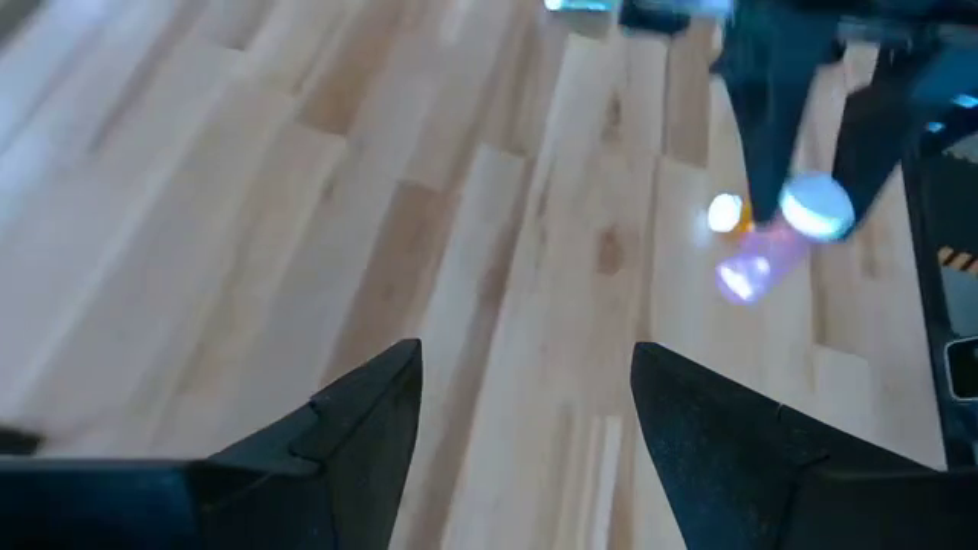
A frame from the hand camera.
Where's the pink bottle relative to the claw, left or right?
A. right B. left
A

Question for the scene: gripper goes 20 cm ahead in its facing direction — is the pink bottle still beyond it?
A. No B. Yes
A

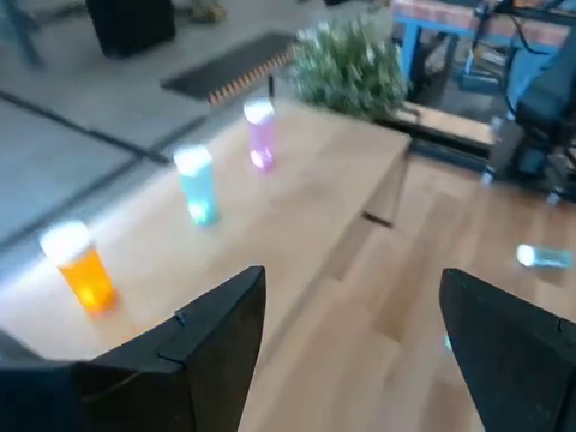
Where's the white cap @ (193, 157) relative to the claw, left or right?
A. left B. right
A

Question for the scene: gripper goes 52 cm ahead in its facing direction — is the white cap @ (193, 157) still beyond it?
A. Yes B. No
B

